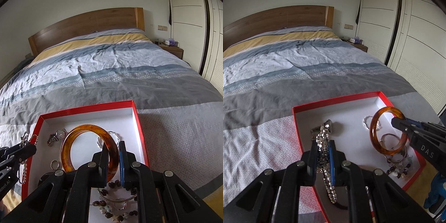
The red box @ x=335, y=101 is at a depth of 20 cm.
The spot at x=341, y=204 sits 11 cm from the camera.
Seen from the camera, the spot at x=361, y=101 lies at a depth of 23 cm.
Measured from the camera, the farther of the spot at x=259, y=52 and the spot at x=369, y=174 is the spot at x=259, y=52.
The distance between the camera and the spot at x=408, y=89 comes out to 38 cm.
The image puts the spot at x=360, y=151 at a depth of 18 cm.
